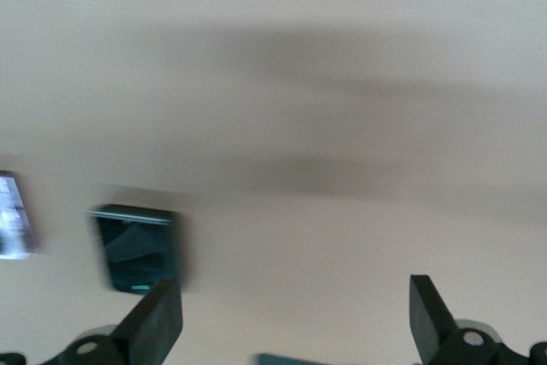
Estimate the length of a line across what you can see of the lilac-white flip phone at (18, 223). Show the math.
Actual size ~ 7.2 cm
Edges: (18, 186), (18, 259)
Apparent size = 259 - 186 = 73 px
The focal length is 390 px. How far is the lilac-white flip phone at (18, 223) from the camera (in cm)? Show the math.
Distance = focal length * actual size / apparent size = 390 * 7.2 / 73 = 38.5 cm
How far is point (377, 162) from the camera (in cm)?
28.2
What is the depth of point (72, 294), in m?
0.394
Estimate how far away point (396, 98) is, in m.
0.265
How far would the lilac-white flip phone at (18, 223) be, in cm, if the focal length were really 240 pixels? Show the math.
Distance = focal length * actual size / apparent size = 240 * 7.2 / 73 = 23.7 cm
